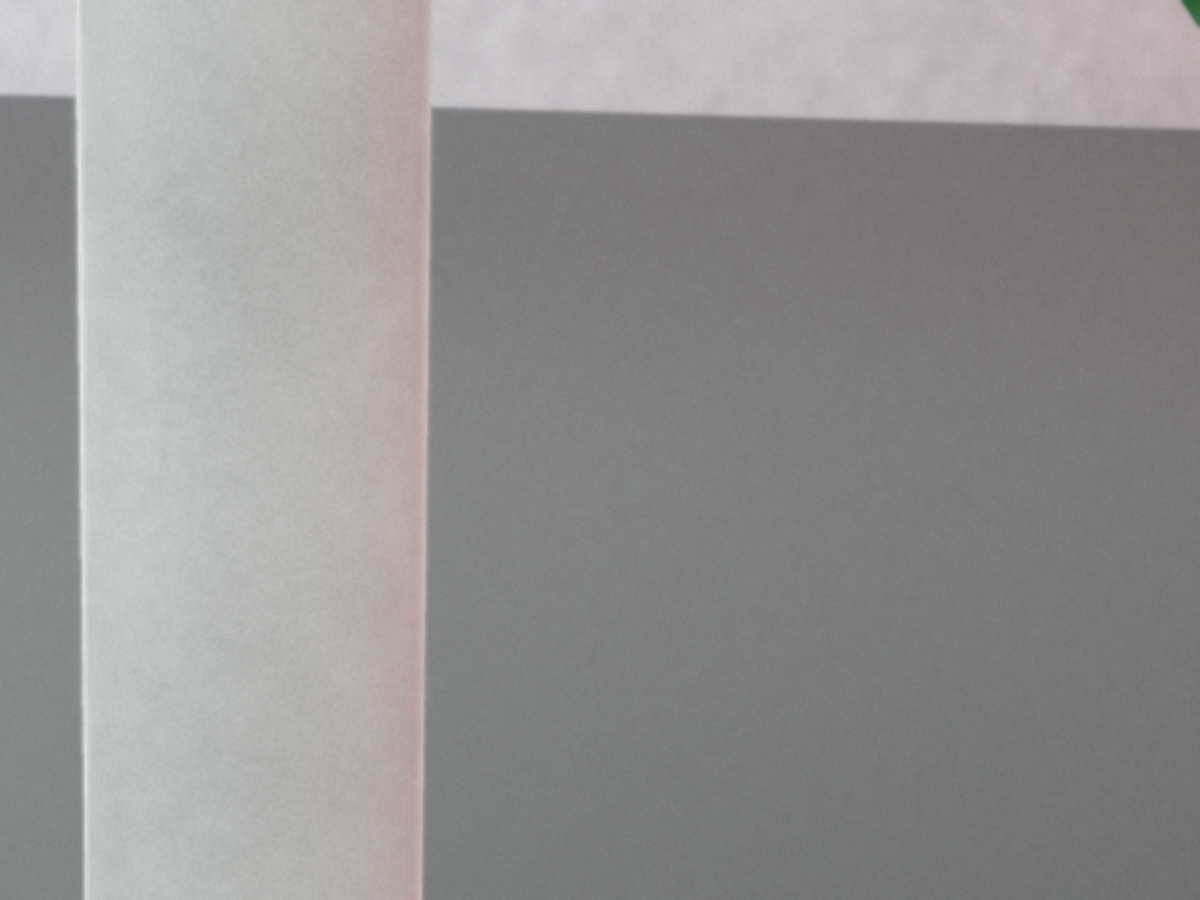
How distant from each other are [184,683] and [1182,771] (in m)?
1.006

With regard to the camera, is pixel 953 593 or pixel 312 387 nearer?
pixel 312 387

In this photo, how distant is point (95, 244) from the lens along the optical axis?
1.481 ft

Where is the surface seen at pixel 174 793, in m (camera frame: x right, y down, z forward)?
(-0.057, 0.046, 0.458)

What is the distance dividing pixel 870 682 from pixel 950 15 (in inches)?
131.95

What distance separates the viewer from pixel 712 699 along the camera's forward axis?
148.2cm

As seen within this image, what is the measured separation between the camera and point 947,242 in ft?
10.825

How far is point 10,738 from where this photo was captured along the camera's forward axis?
1352mm

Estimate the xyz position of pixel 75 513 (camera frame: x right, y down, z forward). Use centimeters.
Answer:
(-27.2, 3.3, 178.8)

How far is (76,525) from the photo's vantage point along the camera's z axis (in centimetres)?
175.8

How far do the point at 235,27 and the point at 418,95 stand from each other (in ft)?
0.097

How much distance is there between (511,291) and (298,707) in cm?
230.6

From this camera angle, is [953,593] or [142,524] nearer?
[142,524]

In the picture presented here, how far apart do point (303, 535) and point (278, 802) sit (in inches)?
1.43

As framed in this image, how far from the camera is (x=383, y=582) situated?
0.460m

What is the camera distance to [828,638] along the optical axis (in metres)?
1.610

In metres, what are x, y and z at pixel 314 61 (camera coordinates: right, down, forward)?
(-0.036, -0.049, 0.438)

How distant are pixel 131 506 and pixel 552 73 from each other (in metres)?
4.158

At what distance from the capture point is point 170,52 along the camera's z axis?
0.437 m

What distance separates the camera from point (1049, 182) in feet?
13.082
